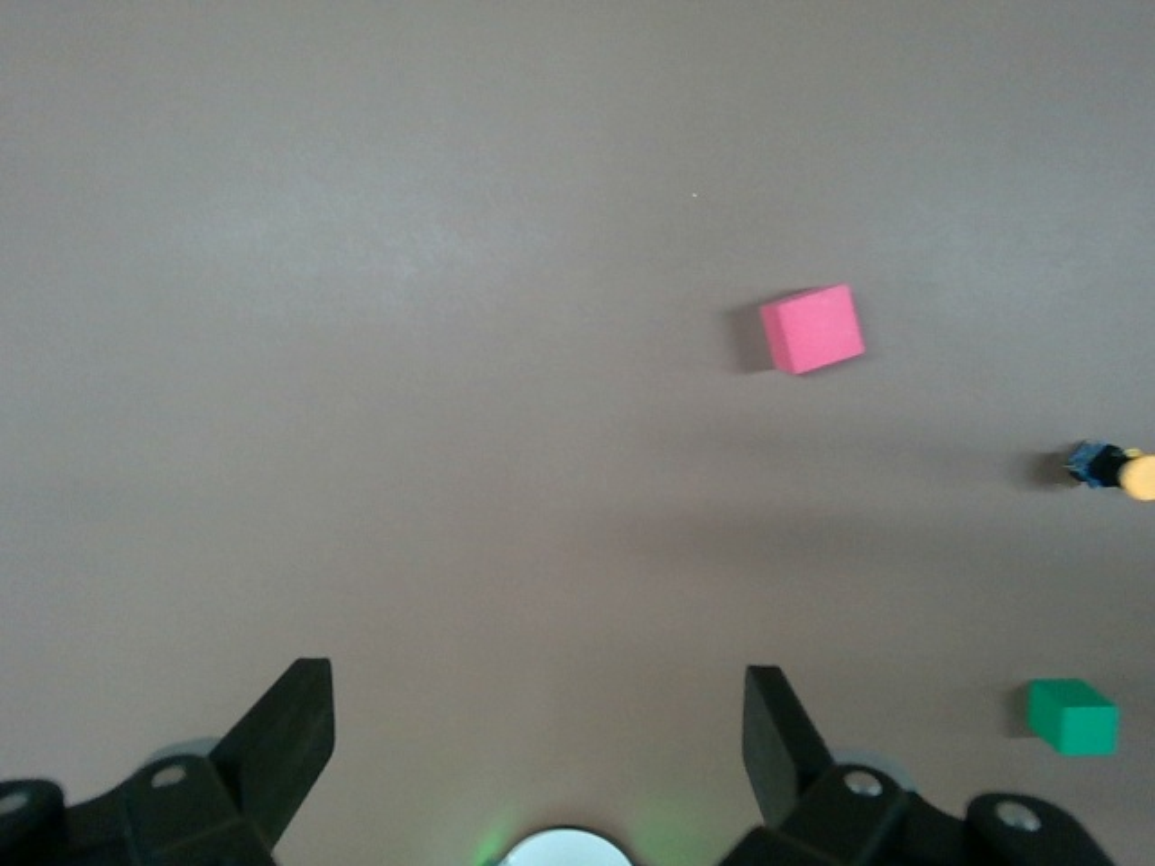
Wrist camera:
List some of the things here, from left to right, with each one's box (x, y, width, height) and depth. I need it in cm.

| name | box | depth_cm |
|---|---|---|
| pink cube | [760, 283, 104, 92] | 57.2 |
| green cube | [1027, 680, 92, 76] | 64.5 |
| small toy figure | [1065, 440, 90, 62] | 61.2 |

